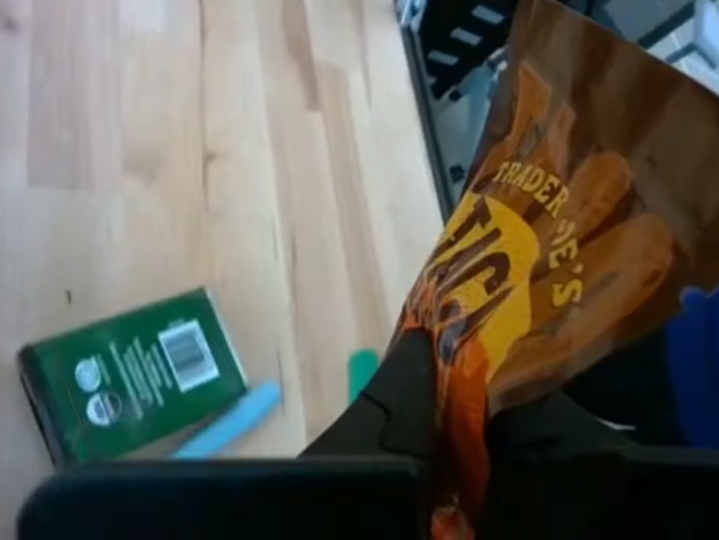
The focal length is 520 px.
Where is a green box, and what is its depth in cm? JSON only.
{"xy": [128, 371], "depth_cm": 22.5}
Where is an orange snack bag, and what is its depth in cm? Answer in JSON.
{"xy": [593, 238], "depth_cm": 7.2}
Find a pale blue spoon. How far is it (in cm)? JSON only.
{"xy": [227, 420], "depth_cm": 25.6}
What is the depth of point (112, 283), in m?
0.260
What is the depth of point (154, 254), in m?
0.277
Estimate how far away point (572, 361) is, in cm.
6.7
